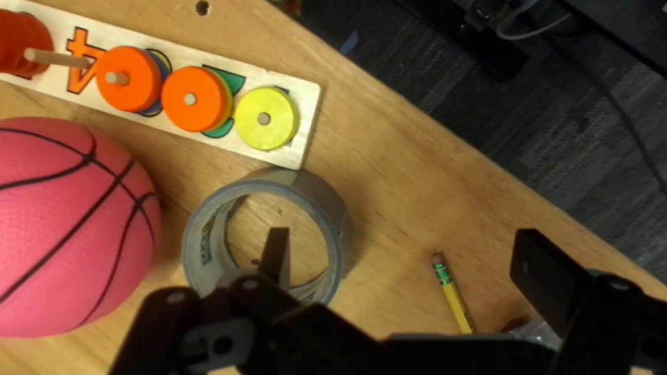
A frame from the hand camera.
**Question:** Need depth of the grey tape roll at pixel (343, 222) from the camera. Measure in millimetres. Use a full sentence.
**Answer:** Seen from the camera, the grey tape roll at pixel (343, 222) lies at a depth of 239 mm.

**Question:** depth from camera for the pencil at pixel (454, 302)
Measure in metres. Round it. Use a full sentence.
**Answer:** The pencil at pixel (454, 302) is at a depth of 0.26 m.

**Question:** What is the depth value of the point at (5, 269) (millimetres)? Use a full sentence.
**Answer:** The distance from the camera to the point at (5, 269) is 179 mm.

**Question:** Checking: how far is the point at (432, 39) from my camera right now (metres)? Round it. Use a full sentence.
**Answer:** In this image, the depth of the point at (432, 39) is roughly 1.14 m.

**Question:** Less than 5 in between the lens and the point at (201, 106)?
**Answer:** No.

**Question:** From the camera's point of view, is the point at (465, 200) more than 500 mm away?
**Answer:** No.

